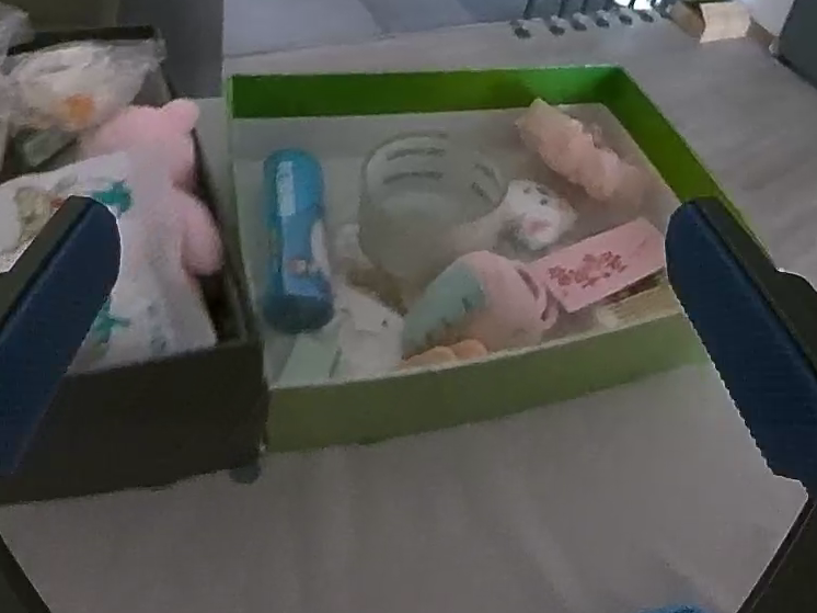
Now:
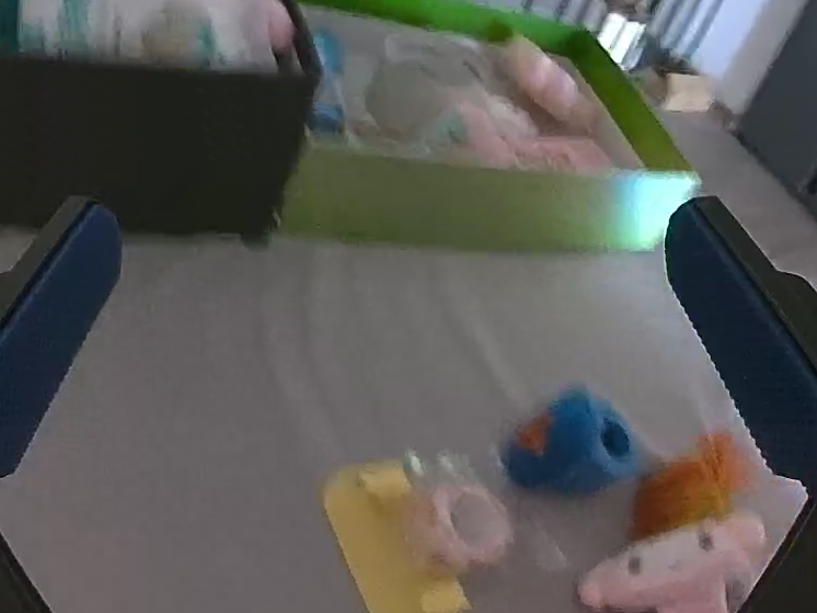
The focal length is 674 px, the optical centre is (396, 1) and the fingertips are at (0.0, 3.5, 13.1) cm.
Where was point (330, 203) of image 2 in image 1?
[323, 424]
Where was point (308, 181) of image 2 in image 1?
[289, 415]
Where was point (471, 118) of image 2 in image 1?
[486, 271]
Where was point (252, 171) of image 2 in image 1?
[215, 432]
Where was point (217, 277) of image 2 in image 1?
[206, 532]
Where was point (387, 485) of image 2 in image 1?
out of view
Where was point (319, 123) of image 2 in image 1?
[295, 310]
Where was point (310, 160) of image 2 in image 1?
[284, 401]
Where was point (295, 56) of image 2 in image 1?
[230, 285]
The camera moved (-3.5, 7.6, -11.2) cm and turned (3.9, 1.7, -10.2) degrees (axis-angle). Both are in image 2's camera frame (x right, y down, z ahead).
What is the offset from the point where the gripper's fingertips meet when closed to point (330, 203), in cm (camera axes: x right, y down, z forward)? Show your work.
In image 1: (323, 424)
Lens distortion: too large to triangulate
Depth by eye ≈ 33.4 cm
Right of the camera ≈ -3.4 cm
Down from the camera ≈ 10.3 cm
Offset = (right, down, depth) - fingertips = (-3.4, 10.3, 33.4) - (0.0, 3.5, 13.1) = (-3.4, 6.8, 20.3) cm
Would closing now pinch that exact spot? no
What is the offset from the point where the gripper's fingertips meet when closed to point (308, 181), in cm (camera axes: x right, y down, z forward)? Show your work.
In image 1: (289, 415)
Lens distortion: too large to triangulate
Depth by eye ≈ 32.3 cm
Right of the camera ≈ -4.4 cm
Down from the camera ≈ 8.9 cm
Offset = (right, down, depth) - fingertips = (-4.4, 8.9, 32.3) - (0.0, 3.5, 13.1) = (-4.4, 5.4, 19.2) cm
Would closing now pinch that exact spot? no
